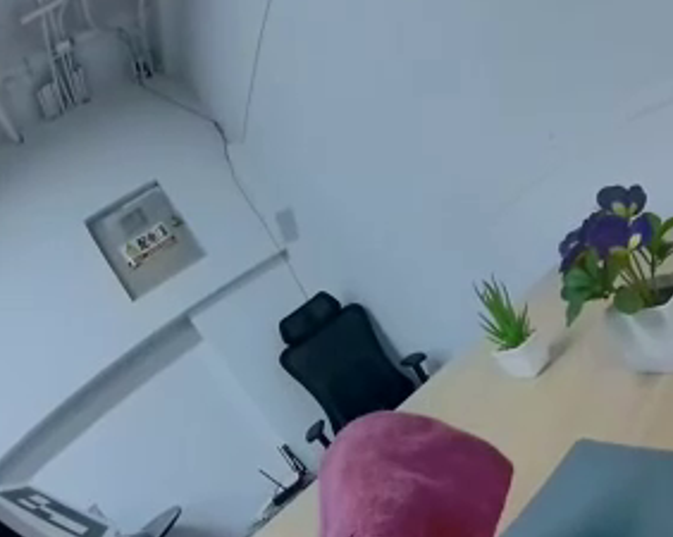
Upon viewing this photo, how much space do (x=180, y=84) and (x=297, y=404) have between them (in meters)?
2.321

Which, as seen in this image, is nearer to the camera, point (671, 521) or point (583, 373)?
point (671, 521)

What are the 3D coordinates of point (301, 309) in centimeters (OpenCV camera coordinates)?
(-19.9, 22.4, 205.9)

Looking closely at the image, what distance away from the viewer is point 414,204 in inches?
52.97

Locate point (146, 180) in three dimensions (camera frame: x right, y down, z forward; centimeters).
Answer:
(-116.8, -59.3, 223.4)

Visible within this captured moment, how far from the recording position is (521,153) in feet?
2.966

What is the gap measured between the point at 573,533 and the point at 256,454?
2063 millimetres

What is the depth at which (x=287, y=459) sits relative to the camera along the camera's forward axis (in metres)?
1.846

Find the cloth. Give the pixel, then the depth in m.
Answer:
(397, 511), 0.087 m

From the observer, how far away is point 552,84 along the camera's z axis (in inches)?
29.88

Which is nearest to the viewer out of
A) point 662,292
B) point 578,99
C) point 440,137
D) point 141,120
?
point 662,292

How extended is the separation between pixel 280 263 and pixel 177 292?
0.636m

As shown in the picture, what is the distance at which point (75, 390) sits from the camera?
1.669 metres

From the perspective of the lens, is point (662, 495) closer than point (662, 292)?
Yes

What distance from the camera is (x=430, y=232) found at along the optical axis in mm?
1338

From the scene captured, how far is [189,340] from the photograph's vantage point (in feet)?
6.636

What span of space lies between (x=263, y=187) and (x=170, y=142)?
2.366 ft

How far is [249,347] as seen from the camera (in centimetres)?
206.6
